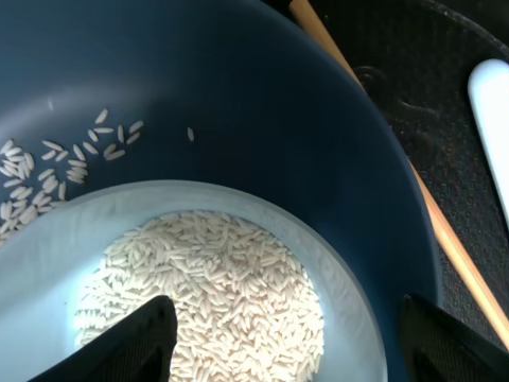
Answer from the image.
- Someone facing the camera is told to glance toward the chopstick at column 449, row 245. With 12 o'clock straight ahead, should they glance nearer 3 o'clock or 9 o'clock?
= 9 o'clock
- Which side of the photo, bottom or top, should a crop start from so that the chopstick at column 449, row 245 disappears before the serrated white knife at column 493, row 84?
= bottom
